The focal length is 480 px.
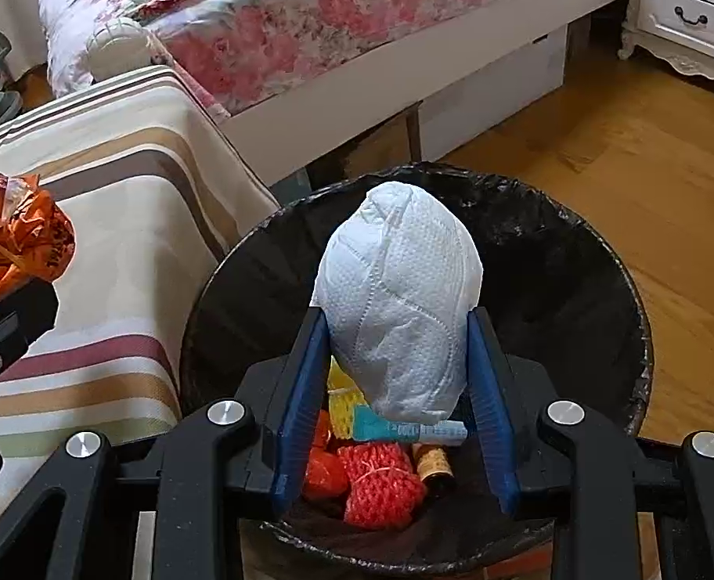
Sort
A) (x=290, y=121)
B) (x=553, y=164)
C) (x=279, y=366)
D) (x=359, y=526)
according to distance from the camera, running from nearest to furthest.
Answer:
(x=279, y=366), (x=359, y=526), (x=290, y=121), (x=553, y=164)

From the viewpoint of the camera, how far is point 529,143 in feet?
3.98

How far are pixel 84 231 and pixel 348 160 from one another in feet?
2.59

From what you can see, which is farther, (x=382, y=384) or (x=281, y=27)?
(x=281, y=27)

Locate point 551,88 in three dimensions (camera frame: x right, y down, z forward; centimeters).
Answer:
(61.3, -62.4, 133.6)

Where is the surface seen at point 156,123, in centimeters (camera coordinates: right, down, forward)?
(-15.1, -11.7, 32.0)

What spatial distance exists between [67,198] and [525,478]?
30.9 centimetres

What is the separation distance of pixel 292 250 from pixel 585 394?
21.7 cm

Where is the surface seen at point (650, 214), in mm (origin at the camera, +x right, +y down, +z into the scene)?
(695, -156, 987)

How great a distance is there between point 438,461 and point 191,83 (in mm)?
580

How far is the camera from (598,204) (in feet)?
3.39

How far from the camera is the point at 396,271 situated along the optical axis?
0.363ft

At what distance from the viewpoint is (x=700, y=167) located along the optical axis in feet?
3.44

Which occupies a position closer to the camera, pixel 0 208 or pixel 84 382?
pixel 0 208

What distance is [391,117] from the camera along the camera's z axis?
0.96m

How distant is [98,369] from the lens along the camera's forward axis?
0.622 ft

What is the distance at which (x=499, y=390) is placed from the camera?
8.6 centimetres

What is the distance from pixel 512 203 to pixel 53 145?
1.187 feet

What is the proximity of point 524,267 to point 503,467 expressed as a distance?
269 mm

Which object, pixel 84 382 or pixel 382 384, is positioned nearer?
pixel 382 384

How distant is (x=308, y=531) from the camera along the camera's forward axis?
0.22 metres

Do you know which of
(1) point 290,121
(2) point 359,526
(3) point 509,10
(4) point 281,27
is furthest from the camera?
(3) point 509,10

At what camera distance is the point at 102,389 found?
0.18 meters
